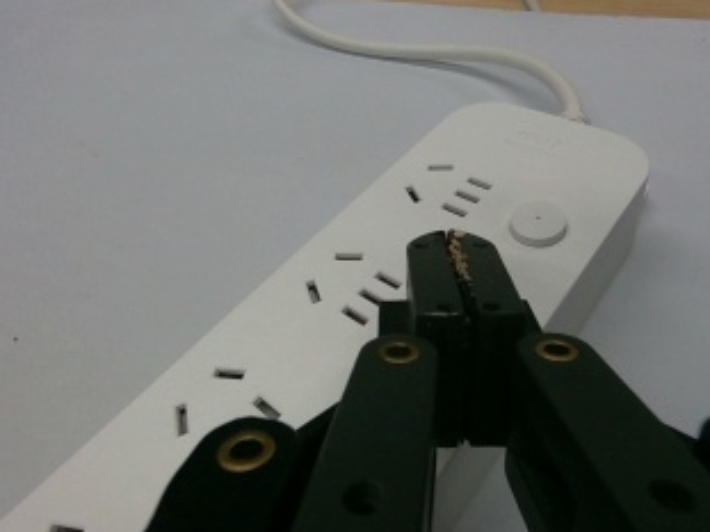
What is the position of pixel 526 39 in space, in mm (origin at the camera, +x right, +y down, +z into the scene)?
(89, -118, 250)

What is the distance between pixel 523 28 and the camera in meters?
0.26

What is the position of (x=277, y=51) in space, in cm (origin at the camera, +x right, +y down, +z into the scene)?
(-4.6, -13.0, 30.7)

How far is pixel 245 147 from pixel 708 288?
19.8cm

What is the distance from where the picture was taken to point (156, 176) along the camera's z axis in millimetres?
239

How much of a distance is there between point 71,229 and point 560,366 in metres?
0.22

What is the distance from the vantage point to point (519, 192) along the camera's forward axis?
0.14 meters

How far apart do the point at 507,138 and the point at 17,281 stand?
0.20 meters

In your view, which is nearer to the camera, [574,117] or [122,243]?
[574,117]

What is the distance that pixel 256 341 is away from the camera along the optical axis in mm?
121

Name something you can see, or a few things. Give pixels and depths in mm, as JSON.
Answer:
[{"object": "round button", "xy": [537, 224], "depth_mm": 124}, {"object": "strip", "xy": [263, 325], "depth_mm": 124}]

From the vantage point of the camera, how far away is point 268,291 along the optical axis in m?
0.13

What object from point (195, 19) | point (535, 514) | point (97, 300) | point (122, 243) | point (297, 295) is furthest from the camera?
point (195, 19)

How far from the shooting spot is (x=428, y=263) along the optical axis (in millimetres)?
93

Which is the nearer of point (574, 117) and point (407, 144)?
point (574, 117)

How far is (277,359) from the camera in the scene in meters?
0.12

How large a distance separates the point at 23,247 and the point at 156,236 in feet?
0.20

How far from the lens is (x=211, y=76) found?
0.30 metres
